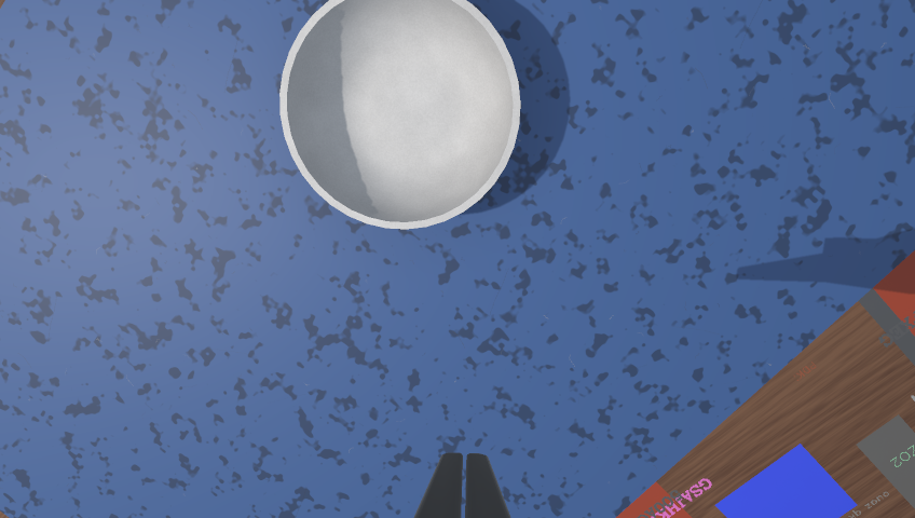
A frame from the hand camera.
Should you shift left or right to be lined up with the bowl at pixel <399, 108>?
left

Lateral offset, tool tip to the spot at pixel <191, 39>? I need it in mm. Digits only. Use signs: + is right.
-127

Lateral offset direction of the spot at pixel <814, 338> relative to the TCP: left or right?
right

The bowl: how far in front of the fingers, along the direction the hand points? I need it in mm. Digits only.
145

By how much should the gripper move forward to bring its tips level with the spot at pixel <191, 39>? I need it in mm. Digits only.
152

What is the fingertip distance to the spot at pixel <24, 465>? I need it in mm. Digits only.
312

